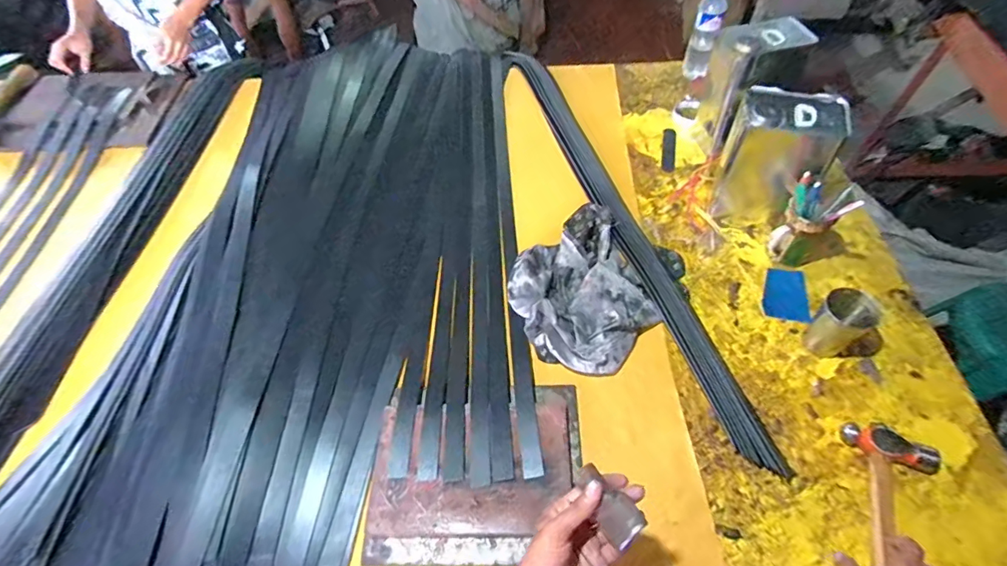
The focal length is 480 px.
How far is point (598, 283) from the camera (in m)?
0.812
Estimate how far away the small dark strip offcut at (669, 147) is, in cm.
107.0
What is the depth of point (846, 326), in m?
0.716
